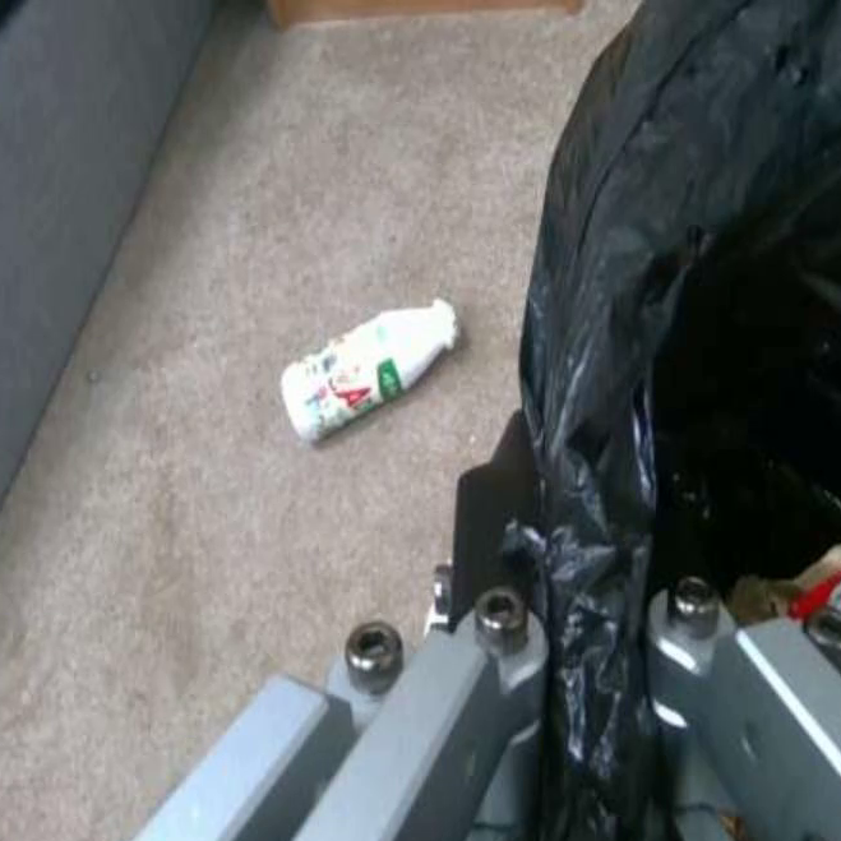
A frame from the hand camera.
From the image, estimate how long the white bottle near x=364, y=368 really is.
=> Approximately 143 mm.
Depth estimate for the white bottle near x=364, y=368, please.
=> Depth: 492 mm.
